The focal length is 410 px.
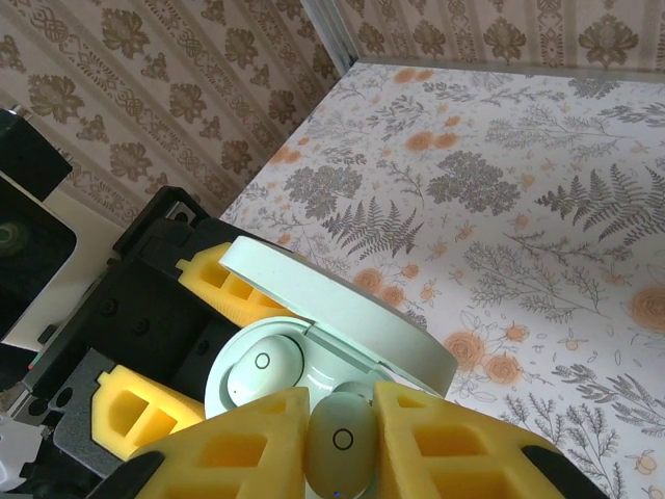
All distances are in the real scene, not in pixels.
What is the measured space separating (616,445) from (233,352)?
342mm

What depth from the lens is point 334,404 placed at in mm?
83

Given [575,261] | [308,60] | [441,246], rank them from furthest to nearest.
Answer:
1. [308,60]
2. [441,246]
3. [575,261]

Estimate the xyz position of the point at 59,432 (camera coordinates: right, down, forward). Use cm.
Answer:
(-8.6, 5.7, 12.5)

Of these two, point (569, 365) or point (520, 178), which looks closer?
point (569, 365)

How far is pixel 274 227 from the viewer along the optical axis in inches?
25.77

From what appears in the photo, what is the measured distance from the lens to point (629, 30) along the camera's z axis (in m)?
0.487

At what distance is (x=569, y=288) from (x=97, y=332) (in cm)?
40.0

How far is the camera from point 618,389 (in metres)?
0.333

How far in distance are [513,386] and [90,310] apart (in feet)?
1.154

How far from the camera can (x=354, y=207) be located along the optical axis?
1.950 ft

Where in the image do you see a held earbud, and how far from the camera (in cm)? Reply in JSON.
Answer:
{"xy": [335, 436], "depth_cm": 7.9}

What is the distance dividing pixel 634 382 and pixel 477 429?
35.2cm

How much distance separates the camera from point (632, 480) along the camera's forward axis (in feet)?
0.982

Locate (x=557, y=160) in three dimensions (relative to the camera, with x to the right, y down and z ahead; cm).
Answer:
(26.3, -10.5, 47.7)

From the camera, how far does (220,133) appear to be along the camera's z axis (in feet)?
2.520

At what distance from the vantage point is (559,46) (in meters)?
0.558

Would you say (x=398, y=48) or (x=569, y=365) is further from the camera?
(x=398, y=48)
